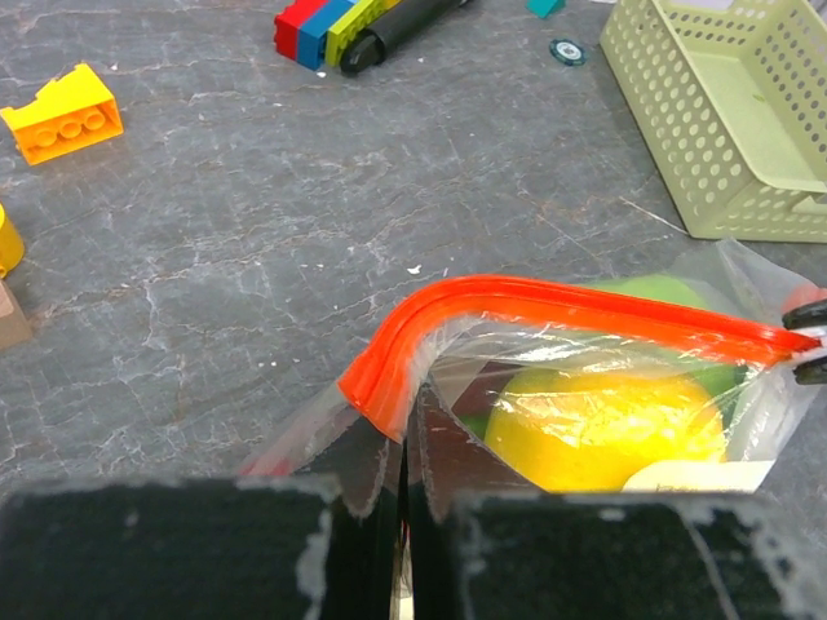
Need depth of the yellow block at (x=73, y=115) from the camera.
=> 36.1 centimetres
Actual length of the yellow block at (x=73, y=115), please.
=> 6.5 centimetres
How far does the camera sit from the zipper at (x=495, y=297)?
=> 13.4 centimetres
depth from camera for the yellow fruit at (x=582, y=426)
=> 15.7 centimetres
